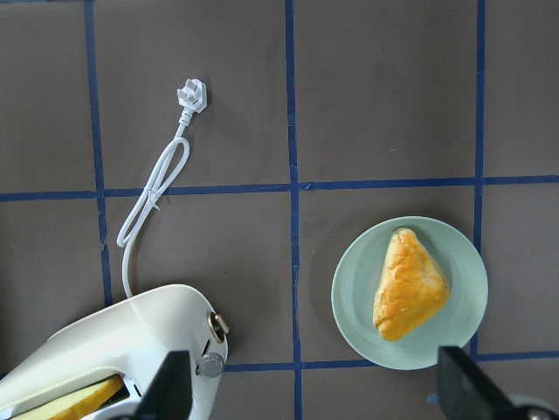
The range from the camera to the spot at column 452, row 332 is 52.9 centimetres.
From the lens, the spot at column 244, row 403 is about 54.9 centimetres away.
From the spot at column 235, row 173 to the spot at column 34, row 119 it is 25.7 centimetres.
The camera is separated from the spot at column 235, row 173 by 51.5 centimetres.
From the spot at column 452, row 332 to the spot at column 43, row 294 it is 53.6 centimetres.
The spot at column 160, row 281 sits 52.8 centimetres from the camera.
In this image, the depth of the spot at column 34, row 119 is roughly 50.2 centimetres.
